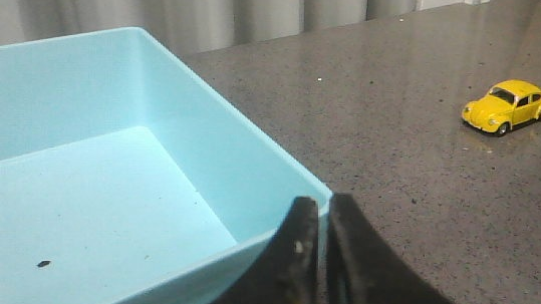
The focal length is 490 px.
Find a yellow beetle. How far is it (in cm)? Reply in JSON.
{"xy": [514, 101], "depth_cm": 51.7}
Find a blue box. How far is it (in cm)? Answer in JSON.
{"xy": [142, 187], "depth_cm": 40.0}
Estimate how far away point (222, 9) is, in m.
0.699
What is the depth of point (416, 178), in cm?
44.0
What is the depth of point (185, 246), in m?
0.344
